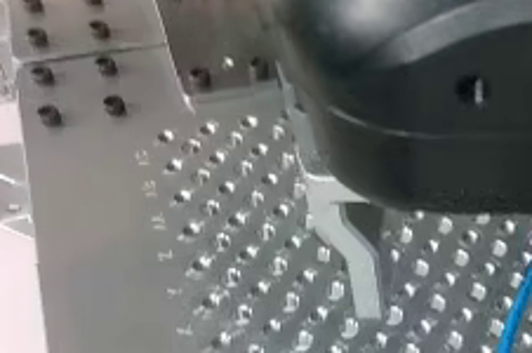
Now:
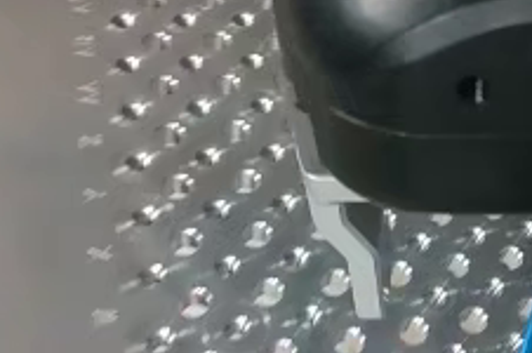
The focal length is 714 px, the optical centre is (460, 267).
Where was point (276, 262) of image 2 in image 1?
[305, 319]
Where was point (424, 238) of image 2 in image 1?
[411, 287]
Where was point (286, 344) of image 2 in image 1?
out of view
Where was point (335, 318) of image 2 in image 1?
out of view
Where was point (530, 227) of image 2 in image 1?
[490, 267]
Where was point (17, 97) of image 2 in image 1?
[113, 232]
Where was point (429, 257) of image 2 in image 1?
[416, 300]
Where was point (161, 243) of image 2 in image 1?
[224, 318]
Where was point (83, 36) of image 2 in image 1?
[151, 181]
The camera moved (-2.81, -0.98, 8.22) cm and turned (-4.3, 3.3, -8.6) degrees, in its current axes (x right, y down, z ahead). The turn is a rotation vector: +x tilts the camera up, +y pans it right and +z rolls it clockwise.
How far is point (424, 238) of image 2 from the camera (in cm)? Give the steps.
Match in image 1: (411, 287)
Lens distortion: small
With the camera's turn undone = (411, 287) rotated by (4.3, -3.3, 8.6) degrees = (371, 223)
Shift in x = 371 - 424 = -53 px
Pixels from centre = 371 - 460 = -89 px
Depth = (focal length × move right - pixels from centre × move ahead) / shift = (714 × (-2.81) - (-89) × 8.22) / (-53) = (-2006.34 - (-731.58)) / (-53) = -1274.76 / (-53) = 24.1 cm
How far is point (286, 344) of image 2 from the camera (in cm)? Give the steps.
Match in image 1: out of view, so can't triangulate
Estimated depth ≈ 20.5 cm
